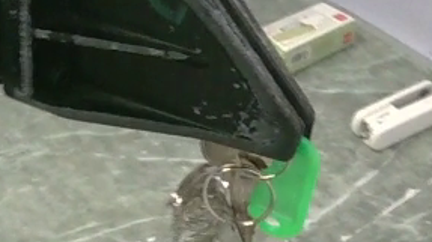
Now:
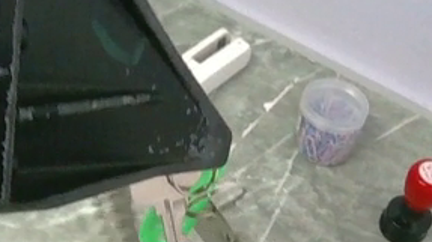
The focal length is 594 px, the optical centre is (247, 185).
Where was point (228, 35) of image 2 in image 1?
[431, 87]
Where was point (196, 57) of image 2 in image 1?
[394, 103]
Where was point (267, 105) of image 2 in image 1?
out of view
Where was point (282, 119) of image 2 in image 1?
out of view
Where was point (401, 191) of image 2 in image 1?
out of view
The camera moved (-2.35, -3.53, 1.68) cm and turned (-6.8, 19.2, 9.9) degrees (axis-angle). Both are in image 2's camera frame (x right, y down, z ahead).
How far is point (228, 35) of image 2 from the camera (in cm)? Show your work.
In image 1: (431, 87)
Lens distortion: small
With the camera's turn undone = (431, 87) rotated by (6.8, -19.2, -9.9) degrees = (204, 5)
Shift in y = 5 - 35 = -30 px
Pixels from centre = 5 - 185 = -180 px
Depth = (focal length * move down - pixels from centre * move ahead) / shift = (594 * (-3.53) - (-180) * 1.68) / (-30) = (-2096.82 - (-302.4)) / (-30) = -1794.42 / (-30) = 59.8 cm
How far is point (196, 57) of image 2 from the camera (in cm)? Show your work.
In image 1: (394, 103)
Lens distortion: small
With the camera's turn undone = (394, 103) rotated by (6.8, -19.2, -9.9) degrees = (171, 25)
Shift in y = 25 - 57 = -32 px
Pixels from centre = 25 - 185 = -160 px
Depth = (focal length * move down - pixels from centre * move ahead) / shift = (594 * (-3.53) - (-160) * 1.68) / (-32) = (-2096.82 - (-268.8)) / (-32) = -1828.02 / (-32) = 57.1 cm
